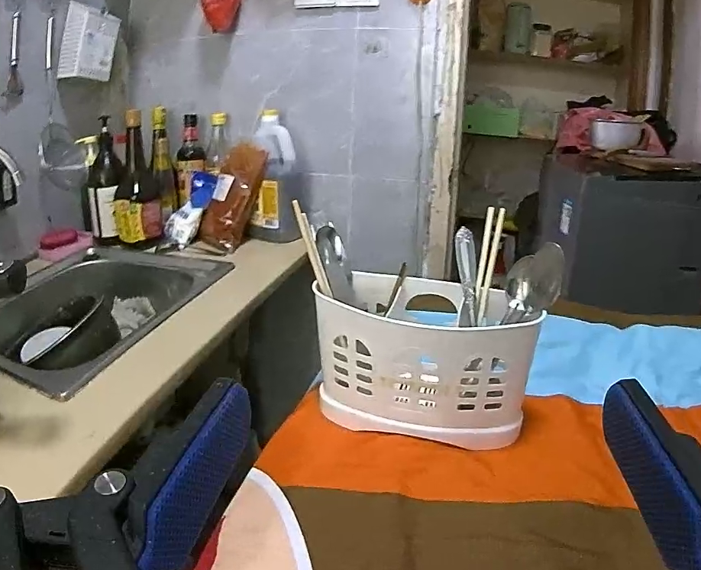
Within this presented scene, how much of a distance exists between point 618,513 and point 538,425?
0.421 ft

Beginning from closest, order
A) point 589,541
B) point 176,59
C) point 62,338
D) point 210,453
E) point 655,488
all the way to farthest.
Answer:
point 655,488 < point 210,453 < point 589,541 < point 62,338 < point 176,59

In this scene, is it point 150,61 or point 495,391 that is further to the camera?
point 150,61

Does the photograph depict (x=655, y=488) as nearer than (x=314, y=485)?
Yes

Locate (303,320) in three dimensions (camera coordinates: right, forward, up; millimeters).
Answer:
(-107, 1064, -81)

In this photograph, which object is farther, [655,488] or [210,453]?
[210,453]

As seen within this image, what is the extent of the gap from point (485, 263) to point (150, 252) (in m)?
0.682

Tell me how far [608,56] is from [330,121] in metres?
1.634

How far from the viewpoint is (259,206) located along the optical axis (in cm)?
88.6

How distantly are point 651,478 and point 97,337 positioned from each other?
67.7 cm

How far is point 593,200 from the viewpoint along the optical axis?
1.123m

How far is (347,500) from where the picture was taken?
33.1cm

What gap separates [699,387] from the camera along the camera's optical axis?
1.391ft

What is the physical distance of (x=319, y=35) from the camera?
829mm

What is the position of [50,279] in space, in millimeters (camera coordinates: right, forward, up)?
(-550, 729, 1)

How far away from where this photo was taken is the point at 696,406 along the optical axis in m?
0.399

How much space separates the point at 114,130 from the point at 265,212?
36.7 centimetres

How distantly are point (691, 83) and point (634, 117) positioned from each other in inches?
10.99

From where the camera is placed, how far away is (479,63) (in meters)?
1.929

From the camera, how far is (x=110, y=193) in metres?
0.826

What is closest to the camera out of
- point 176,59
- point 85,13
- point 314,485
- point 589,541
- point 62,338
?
point 589,541

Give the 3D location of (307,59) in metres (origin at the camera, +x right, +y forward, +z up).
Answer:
(-0.097, 0.853, 0.442)

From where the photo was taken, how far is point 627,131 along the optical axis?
1291mm
